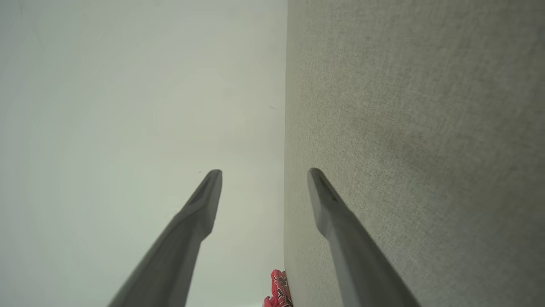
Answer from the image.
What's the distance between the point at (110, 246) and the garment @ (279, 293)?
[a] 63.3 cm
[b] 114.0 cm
[a]
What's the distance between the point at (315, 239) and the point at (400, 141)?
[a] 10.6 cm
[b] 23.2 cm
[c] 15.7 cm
[b]
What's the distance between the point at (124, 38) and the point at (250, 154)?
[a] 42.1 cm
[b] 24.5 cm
[a]
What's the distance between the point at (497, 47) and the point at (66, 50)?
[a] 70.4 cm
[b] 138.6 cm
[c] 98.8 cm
[a]
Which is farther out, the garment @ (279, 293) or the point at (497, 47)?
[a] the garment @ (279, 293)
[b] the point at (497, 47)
[a]
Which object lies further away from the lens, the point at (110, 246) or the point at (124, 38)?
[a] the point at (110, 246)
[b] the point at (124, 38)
[a]
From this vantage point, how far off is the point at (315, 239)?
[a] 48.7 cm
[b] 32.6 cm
[b]
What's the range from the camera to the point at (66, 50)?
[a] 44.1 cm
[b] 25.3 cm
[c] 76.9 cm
[a]
